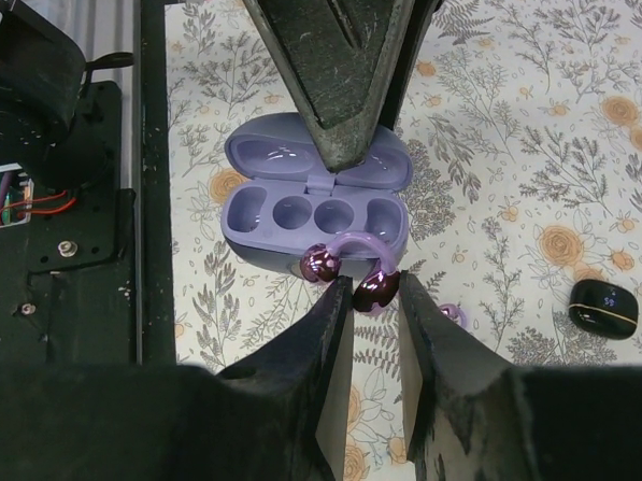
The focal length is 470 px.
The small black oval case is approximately 0.053 metres in width.
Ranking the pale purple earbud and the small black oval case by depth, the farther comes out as the small black oval case.
